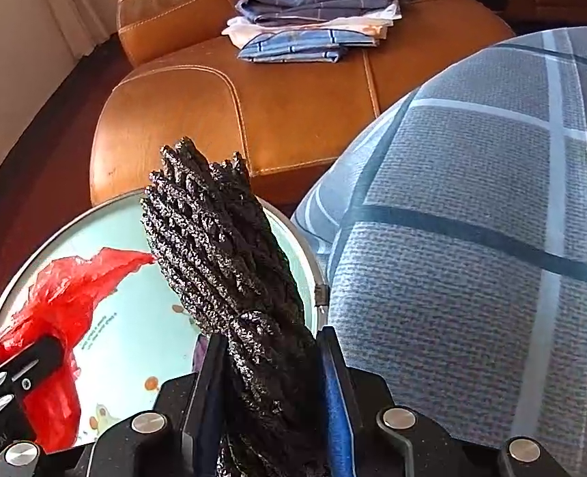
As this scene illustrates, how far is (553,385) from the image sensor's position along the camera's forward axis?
0.133 meters

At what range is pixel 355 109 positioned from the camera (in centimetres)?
73.8

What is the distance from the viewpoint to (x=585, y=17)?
53.13 inches

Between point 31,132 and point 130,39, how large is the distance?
1.102 meters

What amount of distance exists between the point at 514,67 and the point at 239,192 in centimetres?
25.7

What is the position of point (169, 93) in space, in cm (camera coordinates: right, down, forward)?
(-26.7, -31.7, 85.5)

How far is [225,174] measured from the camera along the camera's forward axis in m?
0.123

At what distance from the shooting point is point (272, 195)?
805 mm

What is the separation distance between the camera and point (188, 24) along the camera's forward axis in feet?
3.246

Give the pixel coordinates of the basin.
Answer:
[136, 329]

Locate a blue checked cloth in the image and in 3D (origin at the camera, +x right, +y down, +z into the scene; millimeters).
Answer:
[510, 268], at (97, 13, 170)

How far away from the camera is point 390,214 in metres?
0.200

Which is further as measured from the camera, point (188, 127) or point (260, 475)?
point (188, 127)

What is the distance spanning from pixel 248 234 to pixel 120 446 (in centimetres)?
6.6

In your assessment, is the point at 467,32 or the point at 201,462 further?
the point at 467,32

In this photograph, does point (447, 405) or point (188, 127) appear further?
point (188, 127)

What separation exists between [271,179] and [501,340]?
654 mm

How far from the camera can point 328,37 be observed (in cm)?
77.0

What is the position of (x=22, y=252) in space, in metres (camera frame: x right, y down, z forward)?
(-0.941, 0.048, 1.256)
